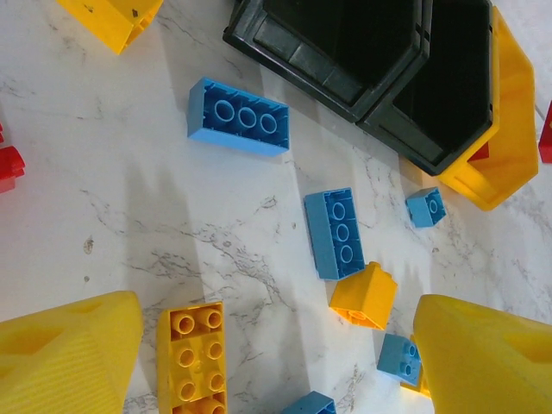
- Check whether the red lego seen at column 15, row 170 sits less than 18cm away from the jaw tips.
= Yes.
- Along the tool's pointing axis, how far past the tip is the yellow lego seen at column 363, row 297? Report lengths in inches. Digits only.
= 4.4
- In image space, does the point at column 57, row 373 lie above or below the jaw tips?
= Below.
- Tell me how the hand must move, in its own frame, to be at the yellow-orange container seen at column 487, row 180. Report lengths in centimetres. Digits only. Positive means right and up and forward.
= (22.6, -8.3, 26.7)
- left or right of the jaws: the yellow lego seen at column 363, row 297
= right
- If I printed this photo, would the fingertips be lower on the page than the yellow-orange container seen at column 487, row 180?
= Yes.
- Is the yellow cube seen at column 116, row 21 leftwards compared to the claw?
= Yes.
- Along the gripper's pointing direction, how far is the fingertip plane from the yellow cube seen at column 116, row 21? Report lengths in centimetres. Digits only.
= 11.9
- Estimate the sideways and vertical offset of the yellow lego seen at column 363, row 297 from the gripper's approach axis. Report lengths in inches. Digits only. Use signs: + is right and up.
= (2.4, -4.1)
